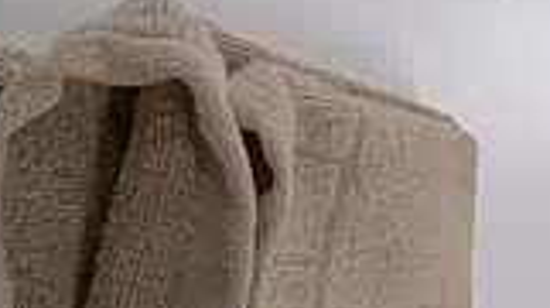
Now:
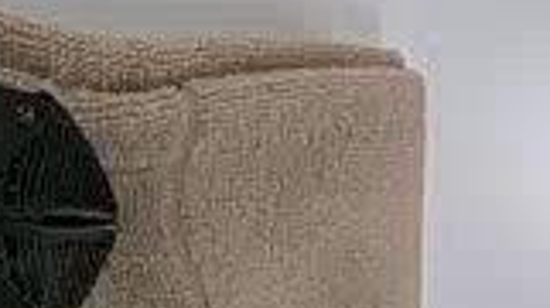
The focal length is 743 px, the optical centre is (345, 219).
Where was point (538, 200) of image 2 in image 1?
[537, 4]
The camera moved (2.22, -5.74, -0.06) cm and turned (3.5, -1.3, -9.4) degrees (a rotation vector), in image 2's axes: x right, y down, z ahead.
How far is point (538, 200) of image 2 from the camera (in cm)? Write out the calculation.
Same point in image 1: (537, 4)
Lens distortion: small
Corrected for the turn = (537, 4) rotated by (-3.5, 1.3, 9.4) degrees = (581, 86)
Parallax in y = 86 − 200 = -114 px
Pixels from centre = 86 − 219 = -133 px
Depth = (focal length × move down − pixels from centre × move ahead) ÷ parallax = (743 × (-5.74) − (-133) × (-0.06)) ÷ (-114) = (-4264.82 − 7.98) ÷ (-114) = -4272.8 ÷ (-114) = 37.5 cm
